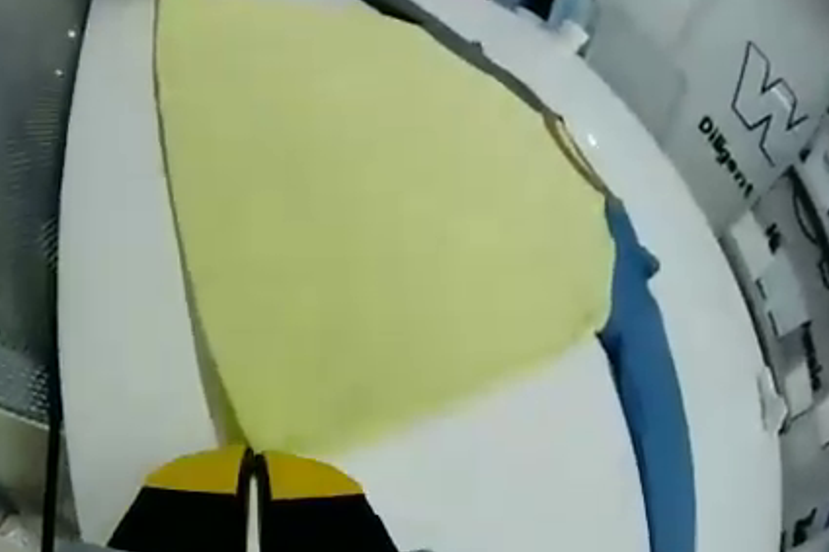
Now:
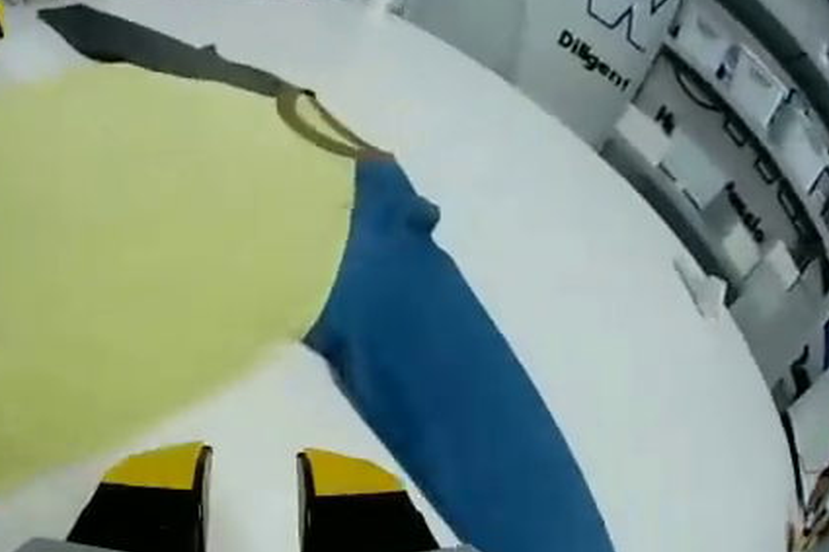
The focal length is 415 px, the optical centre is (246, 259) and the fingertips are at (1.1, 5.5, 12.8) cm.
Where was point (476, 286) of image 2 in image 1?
[667, 336]
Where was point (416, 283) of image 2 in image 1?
[644, 318]
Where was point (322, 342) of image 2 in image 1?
[609, 340]
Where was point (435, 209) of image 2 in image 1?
[655, 261]
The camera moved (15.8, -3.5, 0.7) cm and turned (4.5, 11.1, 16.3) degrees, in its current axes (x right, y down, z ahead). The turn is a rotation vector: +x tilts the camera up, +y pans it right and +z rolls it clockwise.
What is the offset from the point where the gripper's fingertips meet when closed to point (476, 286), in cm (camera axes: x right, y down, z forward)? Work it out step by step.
In image 1: (667, 336)
Lens distortion: too large to triangulate
Depth ≈ 27.3 cm
Right of the camera ≈ 17.1 cm
Down from the camera ≈ 2.0 cm
From the fingertips = (right, down, depth) − fingertips = (17.1, 2.0, 27.3) − (1.1, 5.5, 12.8) = (16.0, -3.5, 14.5) cm
Between the fingers? no
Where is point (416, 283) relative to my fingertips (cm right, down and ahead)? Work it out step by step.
In image 1: (644, 318)
Lens distortion: too large to triangulate
Depth ≈ 25.8 cm
Right of the camera ≈ 11.3 cm
Down from the camera ≈ 1.6 cm
From the fingertips = (right, down, depth) − fingertips = (11.3, 1.6, 25.8) − (1.1, 5.5, 12.8) = (10.2, -3.9, 13.0) cm
Between the fingers? no
